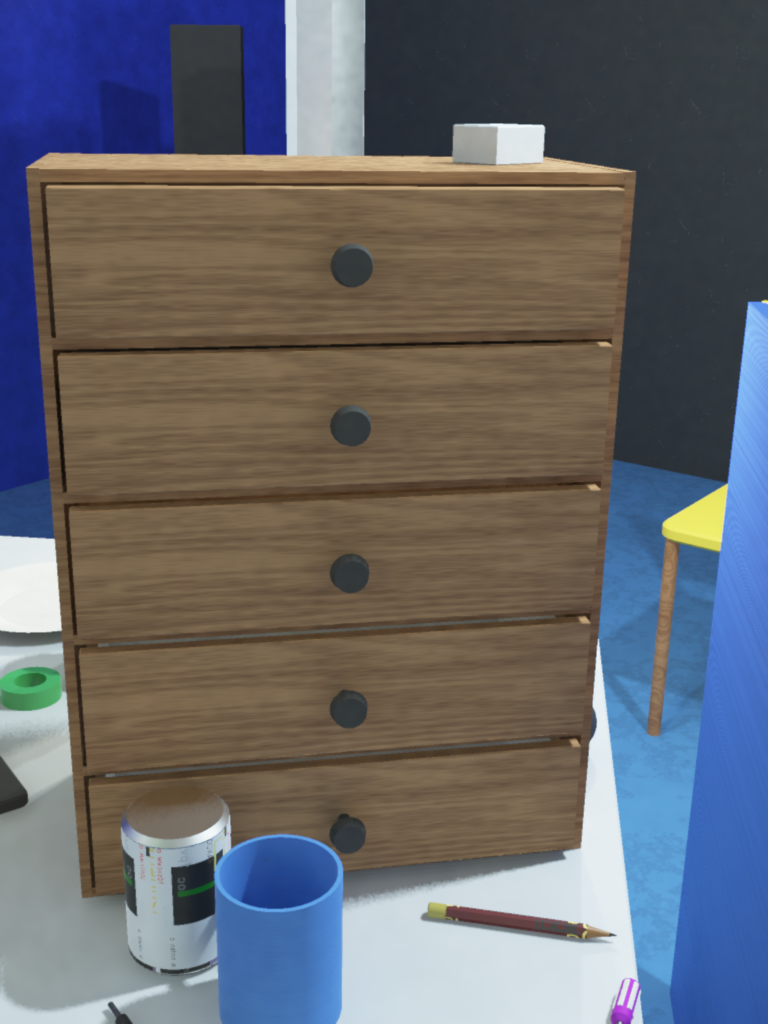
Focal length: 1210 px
teleop here, will the can fit between the pads at 1 inch open? Return a boolean. Answer: False
Check the length of the can. Answer in inches. No need to be exact. Say it as you would aloud. Answer: Five inches.
For this image, determine the depth of the roll of tape. Answer in inches. No need to be exact. Say it as you would aloud. Answer: Forty-seven inches.
